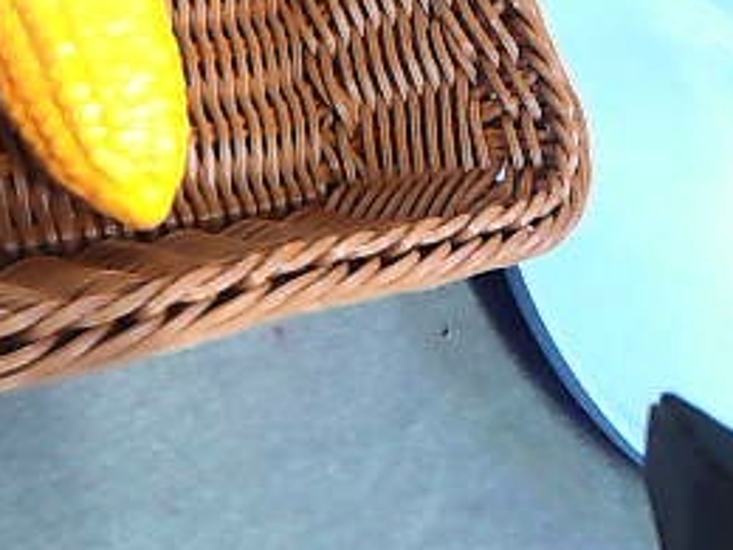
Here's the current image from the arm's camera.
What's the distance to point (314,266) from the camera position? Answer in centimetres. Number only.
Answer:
26.9
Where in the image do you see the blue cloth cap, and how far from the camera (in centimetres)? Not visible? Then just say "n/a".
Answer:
n/a
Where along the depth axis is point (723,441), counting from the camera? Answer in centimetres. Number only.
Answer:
11.3
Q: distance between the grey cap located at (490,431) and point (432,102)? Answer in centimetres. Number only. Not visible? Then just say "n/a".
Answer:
n/a
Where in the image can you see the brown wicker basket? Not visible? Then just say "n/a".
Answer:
(207,294)
